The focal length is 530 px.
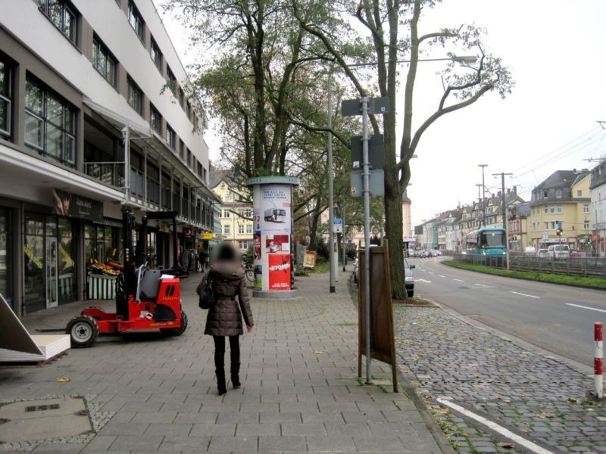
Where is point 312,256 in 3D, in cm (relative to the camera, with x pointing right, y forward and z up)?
(65, 3653, -200)

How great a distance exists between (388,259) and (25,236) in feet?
34.1

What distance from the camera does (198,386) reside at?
6020 mm

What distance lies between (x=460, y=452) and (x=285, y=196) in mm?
13126

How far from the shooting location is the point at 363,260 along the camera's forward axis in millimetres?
6270

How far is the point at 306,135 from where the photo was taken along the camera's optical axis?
91.6 ft

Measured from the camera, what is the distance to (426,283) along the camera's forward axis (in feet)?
87.6

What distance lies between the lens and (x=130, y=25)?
22016 mm

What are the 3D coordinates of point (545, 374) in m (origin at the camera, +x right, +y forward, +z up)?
(3.08, 6.79, -1.88)

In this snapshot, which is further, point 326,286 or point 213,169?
point 213,169

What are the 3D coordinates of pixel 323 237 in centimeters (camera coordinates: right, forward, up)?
(248, 6350, -131)

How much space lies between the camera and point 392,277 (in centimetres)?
1521

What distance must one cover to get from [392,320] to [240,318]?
164 centimetres

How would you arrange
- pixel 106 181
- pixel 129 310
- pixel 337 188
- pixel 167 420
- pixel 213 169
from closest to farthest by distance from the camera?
pixel 167 420
pixel 129 310
pixel 106 181
pixel 337 188
pixel 213 169

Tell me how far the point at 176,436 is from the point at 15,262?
9.50 m

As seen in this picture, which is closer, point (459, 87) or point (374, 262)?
point (374, 262)

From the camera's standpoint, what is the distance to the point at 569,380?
6.43 m

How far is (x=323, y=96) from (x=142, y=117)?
10.1 m

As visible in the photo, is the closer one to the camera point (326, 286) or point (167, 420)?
point (167, 420)

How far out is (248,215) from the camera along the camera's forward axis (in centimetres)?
4522

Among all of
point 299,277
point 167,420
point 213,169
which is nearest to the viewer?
point 167,420

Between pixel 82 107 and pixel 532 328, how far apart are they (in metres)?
13.4

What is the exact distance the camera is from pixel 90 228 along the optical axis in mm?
17719
